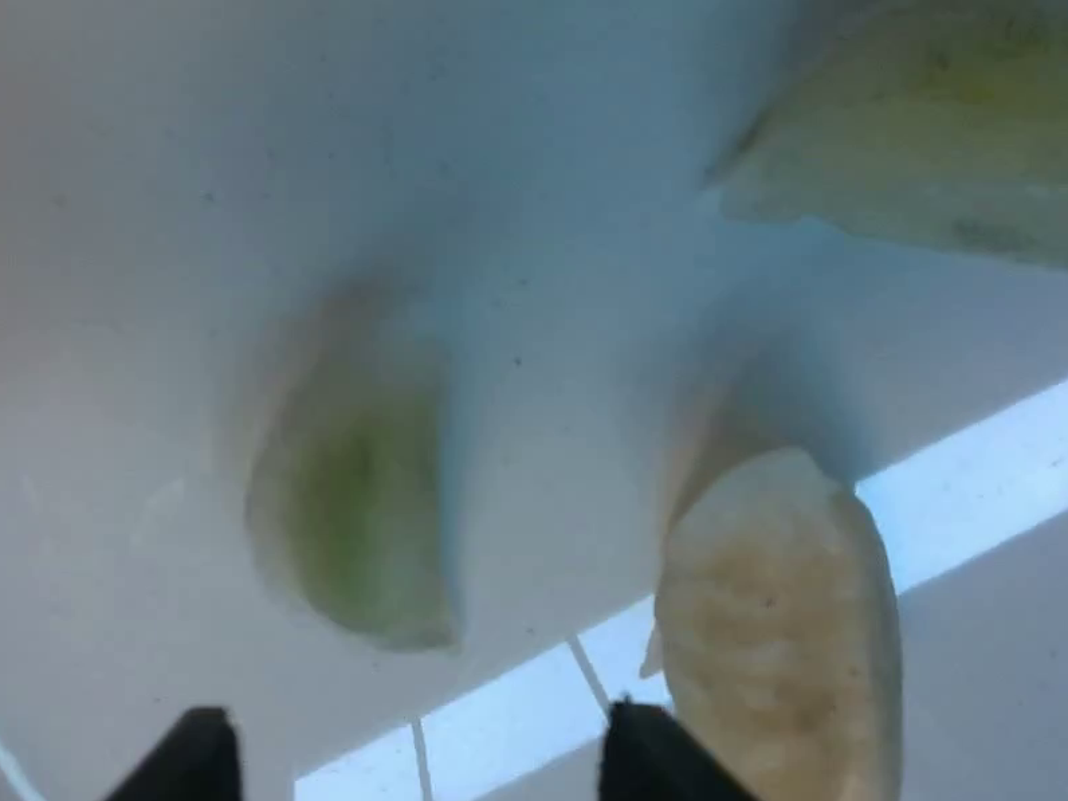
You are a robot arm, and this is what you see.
In the real world, how wide is the blurred green dumpling?
2.5 centimetres
Say the depth of the blurred green dumpling.
15.5 centimetres
Length of the blurred green dumpling?
3.6 centimetres
